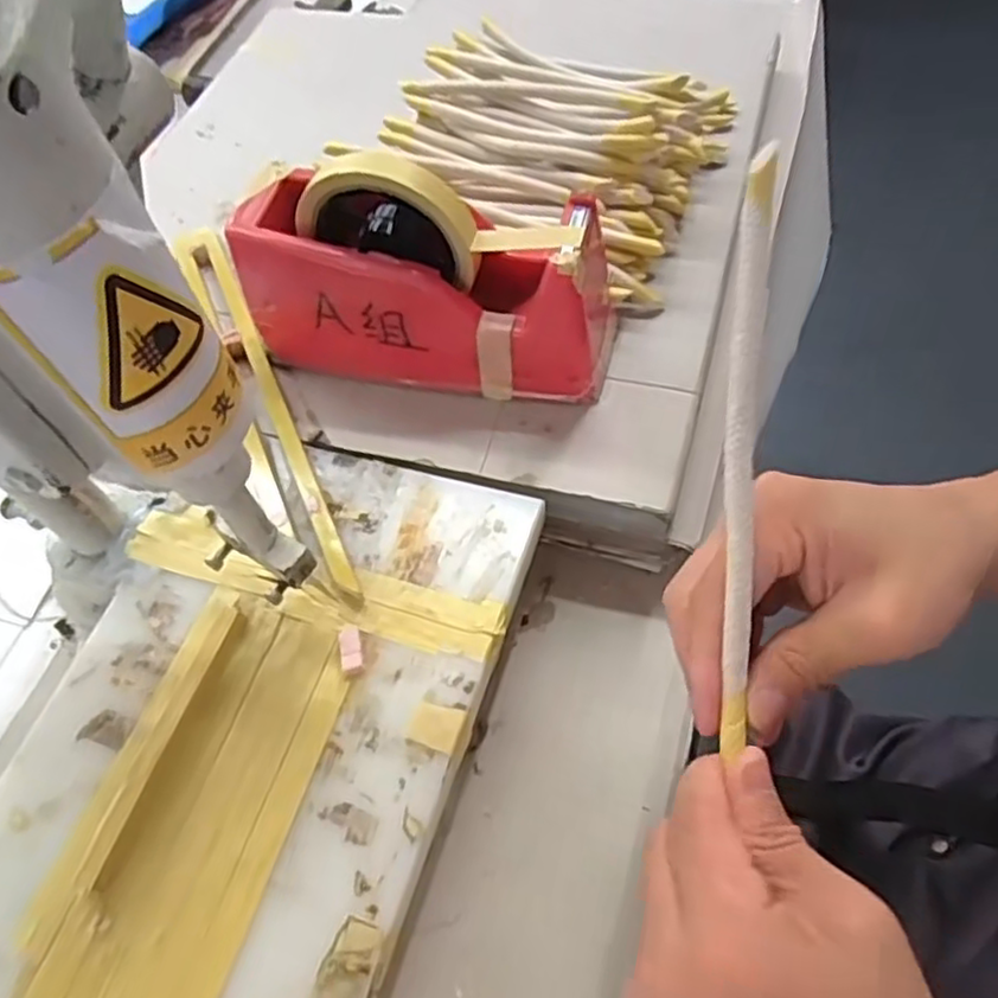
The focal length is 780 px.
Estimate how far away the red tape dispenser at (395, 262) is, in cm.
42.6
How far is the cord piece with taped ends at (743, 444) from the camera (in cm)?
26.1
